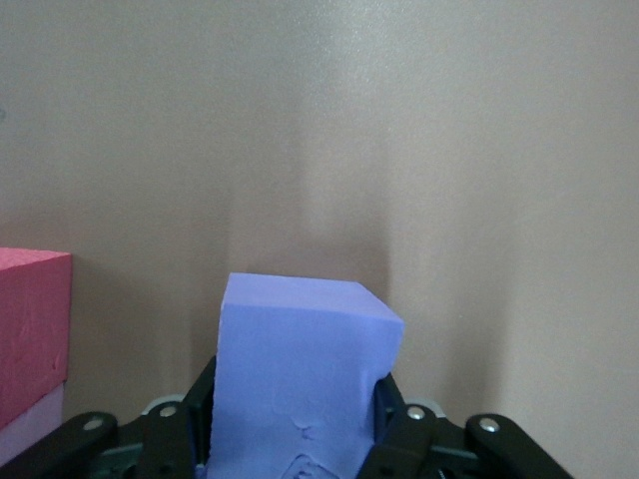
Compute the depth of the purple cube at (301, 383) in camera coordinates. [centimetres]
11.9
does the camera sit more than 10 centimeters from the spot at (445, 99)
yes
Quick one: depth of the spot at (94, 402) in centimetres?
18.0
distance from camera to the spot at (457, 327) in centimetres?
19.1
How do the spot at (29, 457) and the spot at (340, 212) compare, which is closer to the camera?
spot at (29, 457)
